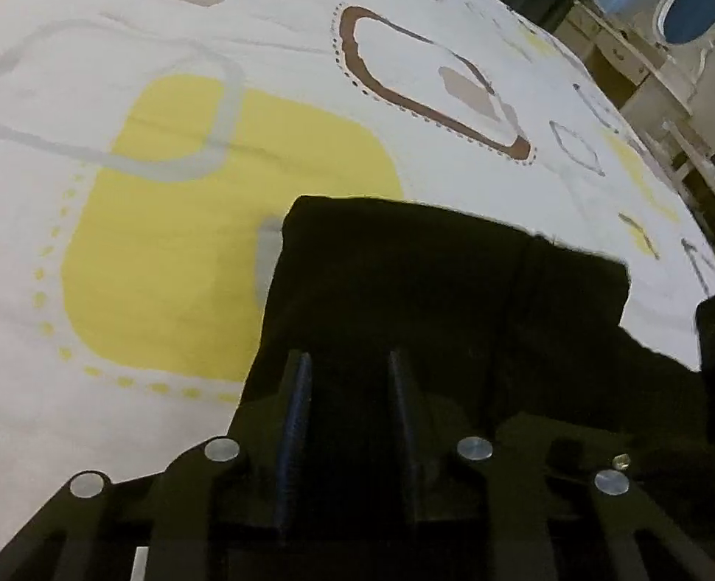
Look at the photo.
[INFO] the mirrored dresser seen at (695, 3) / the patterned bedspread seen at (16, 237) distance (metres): 3.43
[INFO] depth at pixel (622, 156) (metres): 0.80
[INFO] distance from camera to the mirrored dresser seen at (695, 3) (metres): 1.87
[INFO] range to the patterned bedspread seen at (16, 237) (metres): 0.15
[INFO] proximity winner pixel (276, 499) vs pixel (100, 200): pixel (276, 499)
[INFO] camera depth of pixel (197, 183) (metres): 0.22
